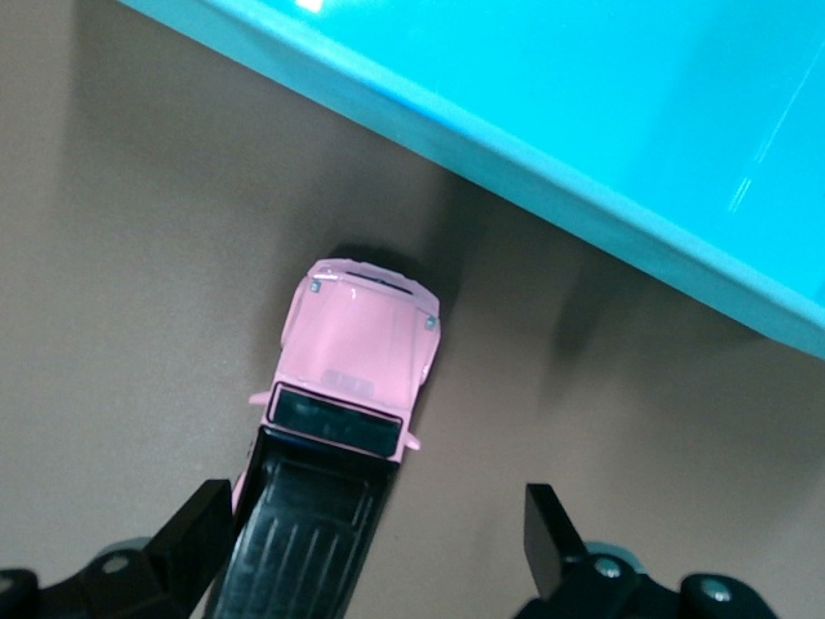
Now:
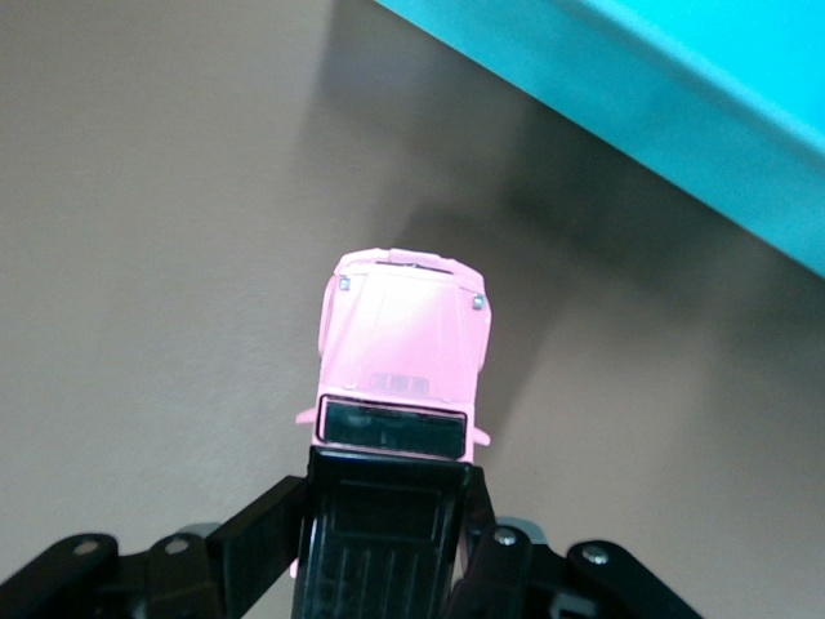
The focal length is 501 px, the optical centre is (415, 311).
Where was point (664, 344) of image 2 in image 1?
[515, 372]
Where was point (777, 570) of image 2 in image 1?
hidden
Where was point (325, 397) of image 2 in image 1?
moved
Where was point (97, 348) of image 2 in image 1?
out of view
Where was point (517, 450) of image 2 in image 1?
hidden
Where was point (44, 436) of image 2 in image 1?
out of view
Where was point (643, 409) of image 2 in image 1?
[503, 447]
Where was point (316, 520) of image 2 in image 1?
moved
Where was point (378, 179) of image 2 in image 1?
[145, 225]
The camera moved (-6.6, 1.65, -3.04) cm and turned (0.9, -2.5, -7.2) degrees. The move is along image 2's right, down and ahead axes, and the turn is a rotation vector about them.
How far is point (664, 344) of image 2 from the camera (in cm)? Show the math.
In image 1: (515, 372)
Lens distortion: small
Corrected for the turn = (515, 372) rotated by (-0.9, 2.5, 7.2) degrees = (529, 394)
Parallax in x = 529 − 664 = -135 px
Pixels from centre = 529 − 415 = 114 px
Depth = (focal length × move right − pixels from centre × move ahead) / parallax = (501 × (-6.6) − 114 × (-3.04)) / (-135) = (-3306.6 − (-346.56)) / (-135) = -2960.04 / (-135) = 21.9 cm
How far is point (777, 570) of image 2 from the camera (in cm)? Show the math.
In image 1: hidden, so can't triangulate
Depth by eye ≈ 23.2 cm
